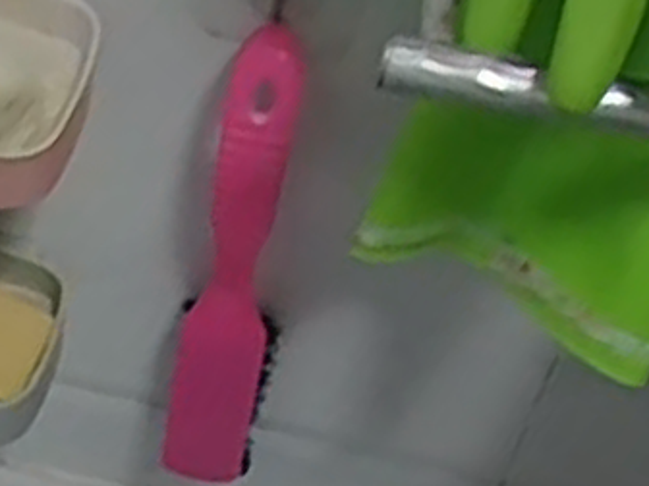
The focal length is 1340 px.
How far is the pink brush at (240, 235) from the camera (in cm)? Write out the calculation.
Edges: (282, 24), (198, 478)
True size across the view: about 19.7 cm
Size in pixels = sqrt((282 - 198)^2 + (478 - 24)^2) = 462 px
Depth = focal length * true size / size in pixels = 1340 * 19.7 / 462 = 57.1 cm
